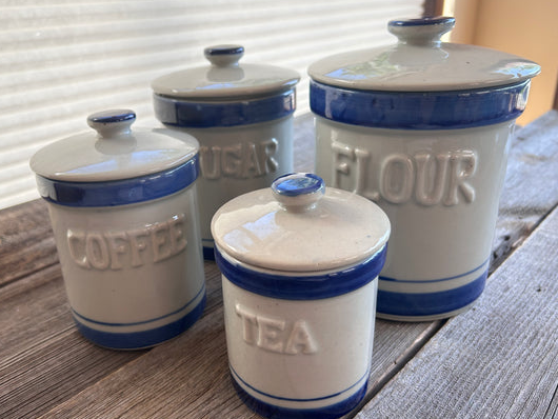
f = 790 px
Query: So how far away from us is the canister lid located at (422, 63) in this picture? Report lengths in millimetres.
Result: 571
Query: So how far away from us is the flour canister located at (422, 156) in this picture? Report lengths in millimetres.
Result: 571
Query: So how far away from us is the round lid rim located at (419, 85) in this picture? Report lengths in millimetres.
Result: 547
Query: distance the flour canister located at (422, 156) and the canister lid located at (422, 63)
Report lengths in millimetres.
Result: 67
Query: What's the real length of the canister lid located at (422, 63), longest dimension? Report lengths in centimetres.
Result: 16.7
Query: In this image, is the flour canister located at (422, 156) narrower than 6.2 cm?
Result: no
